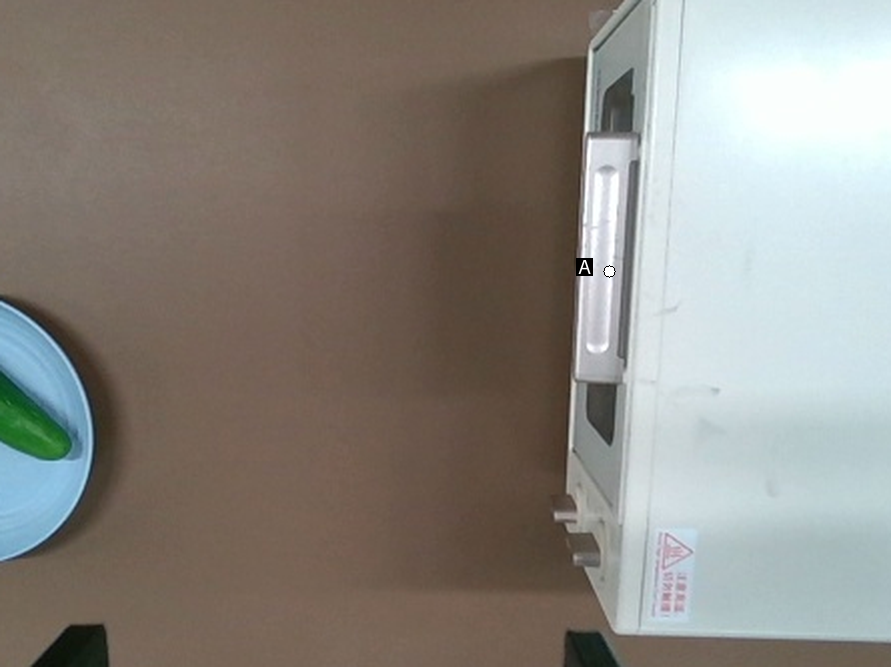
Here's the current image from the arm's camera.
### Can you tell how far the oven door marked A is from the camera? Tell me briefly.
Estimated at 16.4 inches.

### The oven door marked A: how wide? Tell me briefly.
The oven door marked A: about 1.1 inches.

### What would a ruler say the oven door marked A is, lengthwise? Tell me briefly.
About 11.4 inches, I think.

